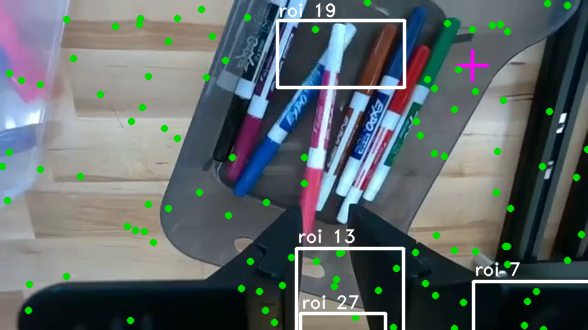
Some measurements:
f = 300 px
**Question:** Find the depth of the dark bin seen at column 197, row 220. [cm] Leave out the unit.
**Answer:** 22.8

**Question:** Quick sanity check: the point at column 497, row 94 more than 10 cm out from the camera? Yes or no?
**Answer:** yes

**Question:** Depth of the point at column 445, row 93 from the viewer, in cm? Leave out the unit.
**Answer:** 21.6

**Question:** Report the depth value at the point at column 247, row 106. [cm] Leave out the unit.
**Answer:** 19.6

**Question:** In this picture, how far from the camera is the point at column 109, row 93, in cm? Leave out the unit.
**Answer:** 19.5

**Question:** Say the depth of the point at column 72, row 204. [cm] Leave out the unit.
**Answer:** 21.4

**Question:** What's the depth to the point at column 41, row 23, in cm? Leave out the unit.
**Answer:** 17.8

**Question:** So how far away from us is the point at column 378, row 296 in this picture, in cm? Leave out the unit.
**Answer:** 7.5

